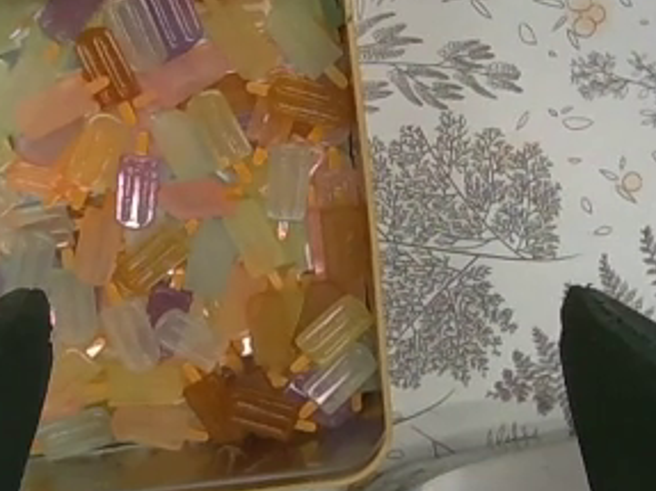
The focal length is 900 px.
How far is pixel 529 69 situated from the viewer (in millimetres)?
331

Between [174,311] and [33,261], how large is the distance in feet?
0.175

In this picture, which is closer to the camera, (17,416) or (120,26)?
(17,416)

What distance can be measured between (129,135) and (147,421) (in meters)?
0.106

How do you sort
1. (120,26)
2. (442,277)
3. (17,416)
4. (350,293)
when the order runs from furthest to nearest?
(442,277)
(350,293)
(120,26)
(17,416)

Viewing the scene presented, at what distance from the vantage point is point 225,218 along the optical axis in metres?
0.319

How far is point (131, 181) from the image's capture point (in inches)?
12.36

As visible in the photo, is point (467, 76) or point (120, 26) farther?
point (467, 76)

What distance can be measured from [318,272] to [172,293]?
0.053 m

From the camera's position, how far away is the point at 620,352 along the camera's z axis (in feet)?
0.398

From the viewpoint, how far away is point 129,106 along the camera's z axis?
308 millimetres

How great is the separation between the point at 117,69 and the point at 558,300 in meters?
0.188

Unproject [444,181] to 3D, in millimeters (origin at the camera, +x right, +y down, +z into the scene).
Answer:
(44, -24, 339)

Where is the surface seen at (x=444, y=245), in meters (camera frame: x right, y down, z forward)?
(0.044, 0.000, 0.345)

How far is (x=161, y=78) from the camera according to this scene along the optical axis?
0.306m

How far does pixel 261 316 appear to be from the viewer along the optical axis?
328mm

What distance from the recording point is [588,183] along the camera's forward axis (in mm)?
343

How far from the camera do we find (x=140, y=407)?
1.098 ft

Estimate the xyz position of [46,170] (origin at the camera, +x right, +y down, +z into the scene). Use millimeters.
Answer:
(-99, -27, 313)

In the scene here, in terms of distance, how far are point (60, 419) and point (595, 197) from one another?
21.8cm

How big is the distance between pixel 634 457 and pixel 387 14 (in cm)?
23.3

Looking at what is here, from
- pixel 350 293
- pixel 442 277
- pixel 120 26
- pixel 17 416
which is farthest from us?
pixel 442 277
